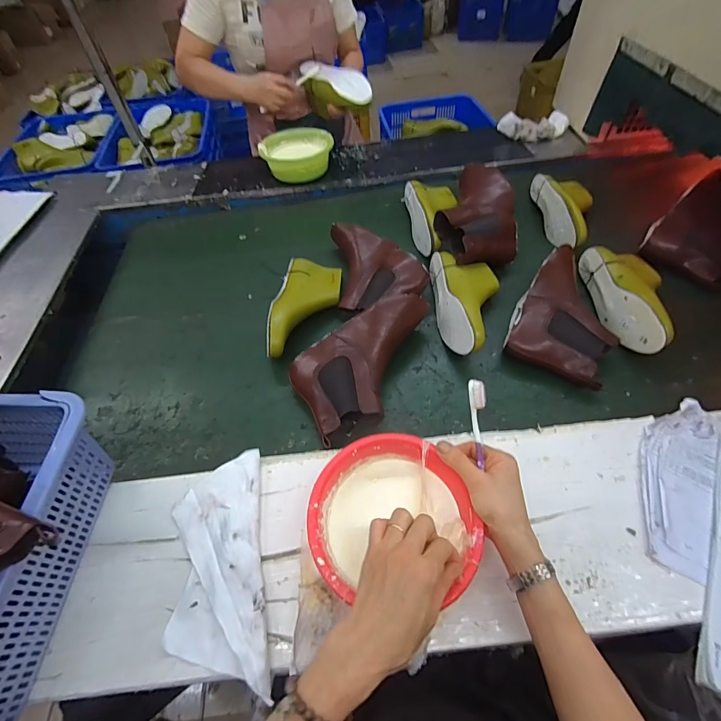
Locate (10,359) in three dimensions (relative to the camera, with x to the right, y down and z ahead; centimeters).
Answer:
(-66.0, -0.3, 71.7)

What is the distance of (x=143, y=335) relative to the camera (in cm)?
76.7

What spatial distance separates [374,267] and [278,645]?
62.2cm

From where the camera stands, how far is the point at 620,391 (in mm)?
614

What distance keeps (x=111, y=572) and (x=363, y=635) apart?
0.356 m

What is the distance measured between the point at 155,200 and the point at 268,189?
308mm

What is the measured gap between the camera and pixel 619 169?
1.125 m

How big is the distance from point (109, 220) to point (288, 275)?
59.1 centimetres

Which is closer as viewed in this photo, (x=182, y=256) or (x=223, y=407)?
(x=223, y=407)

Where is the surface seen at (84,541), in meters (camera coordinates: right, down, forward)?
(-0.350, 0.229, 0.482)

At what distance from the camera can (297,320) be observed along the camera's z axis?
0.691 m

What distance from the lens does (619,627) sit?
417 mm

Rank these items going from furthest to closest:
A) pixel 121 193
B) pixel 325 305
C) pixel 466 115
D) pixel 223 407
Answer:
1. pixel 466 115
2. pixel 121 193
3. pixel 325 305
4. pixel 223 407

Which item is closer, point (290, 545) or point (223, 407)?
point (290, 545)

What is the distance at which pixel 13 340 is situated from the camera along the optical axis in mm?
741

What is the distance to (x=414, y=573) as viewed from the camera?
0.334m

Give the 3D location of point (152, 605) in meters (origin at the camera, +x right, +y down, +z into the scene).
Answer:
(-0.250, 0.295, 0.457)

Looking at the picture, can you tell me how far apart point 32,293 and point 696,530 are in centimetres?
120.0

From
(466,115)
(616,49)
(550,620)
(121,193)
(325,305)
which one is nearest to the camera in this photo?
(550,620)

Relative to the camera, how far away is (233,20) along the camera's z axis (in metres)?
0.978

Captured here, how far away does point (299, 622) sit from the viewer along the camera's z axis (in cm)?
41.7

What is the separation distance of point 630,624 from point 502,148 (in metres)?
1.135

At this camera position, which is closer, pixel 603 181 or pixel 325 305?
pixel 325 305
